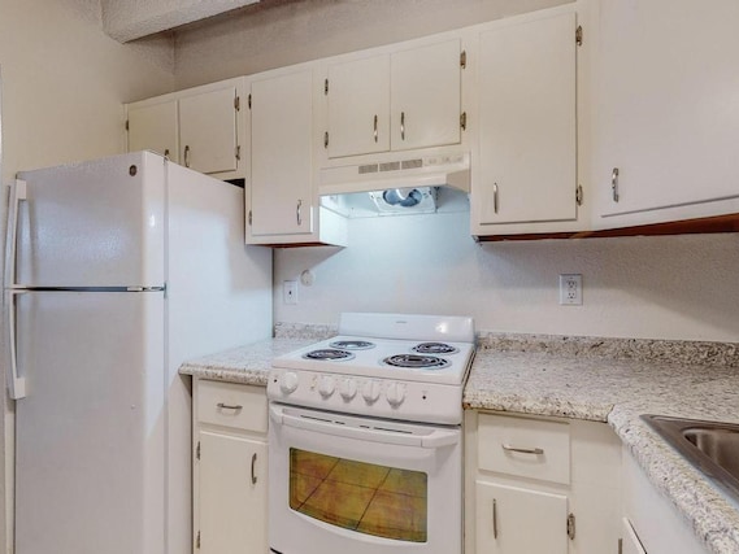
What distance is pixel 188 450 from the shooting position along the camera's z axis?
157 centimetres

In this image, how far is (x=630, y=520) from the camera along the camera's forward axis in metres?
0.98

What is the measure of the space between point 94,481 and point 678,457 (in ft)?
5.96

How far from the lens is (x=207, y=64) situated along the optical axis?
241 cm

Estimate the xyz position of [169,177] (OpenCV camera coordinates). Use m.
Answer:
(-0.75, -0.38, 1.47)

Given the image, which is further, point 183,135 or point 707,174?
point 183,135

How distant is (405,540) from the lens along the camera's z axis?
1.20 meters

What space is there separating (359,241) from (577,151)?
1046mm

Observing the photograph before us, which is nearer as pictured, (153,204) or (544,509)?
(544,509)

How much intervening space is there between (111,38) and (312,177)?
1449 millimetres

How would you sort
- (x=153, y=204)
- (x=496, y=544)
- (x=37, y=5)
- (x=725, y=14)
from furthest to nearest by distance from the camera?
(x=37, y=5), (x=153, y=204), (x=496, y=544), (x=725, y=14)

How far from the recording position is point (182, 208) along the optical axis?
153cm

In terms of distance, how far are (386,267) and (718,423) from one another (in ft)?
4.43

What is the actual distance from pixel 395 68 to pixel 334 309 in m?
1.17

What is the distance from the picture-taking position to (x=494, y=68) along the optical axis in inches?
59.1

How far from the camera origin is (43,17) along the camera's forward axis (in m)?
1.80

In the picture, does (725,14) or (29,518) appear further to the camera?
(29,518)

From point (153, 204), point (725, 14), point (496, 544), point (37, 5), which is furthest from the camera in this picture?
point (37, 5)

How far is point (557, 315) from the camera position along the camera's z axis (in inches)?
67.3

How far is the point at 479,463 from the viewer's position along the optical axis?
118cm

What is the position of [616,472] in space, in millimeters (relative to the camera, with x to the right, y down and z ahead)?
(662, 527, 1052)

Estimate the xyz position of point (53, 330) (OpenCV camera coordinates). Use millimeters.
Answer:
(-1254, 212, 1551)

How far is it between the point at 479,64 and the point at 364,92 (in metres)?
0.48
